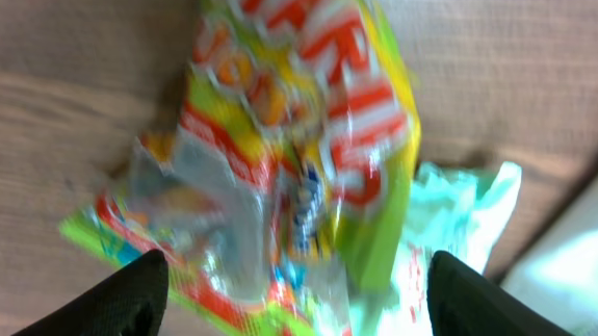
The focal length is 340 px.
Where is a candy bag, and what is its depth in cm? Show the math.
Position in the image: (300, 110)
Edge pixels: (186, 98), (419, 140)
Size in the image = √((419 − 186)² + (140 − 98)²) = 237 px
True size ≈ 6.9 cm
Depth = focal length × true size ÷ size in the image = 340 × 6.9 ÷ 237 = 9.9 cm
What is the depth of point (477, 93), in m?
0.14
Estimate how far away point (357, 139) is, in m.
0.09
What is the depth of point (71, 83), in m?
0.14
